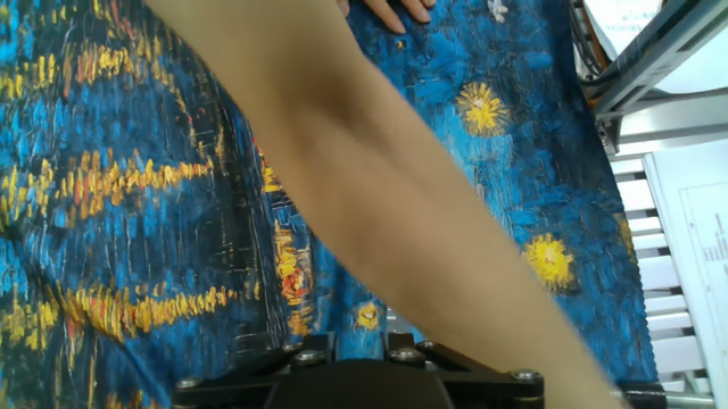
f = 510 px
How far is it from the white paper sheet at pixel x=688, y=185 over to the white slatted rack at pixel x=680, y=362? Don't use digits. eighteen centimetres
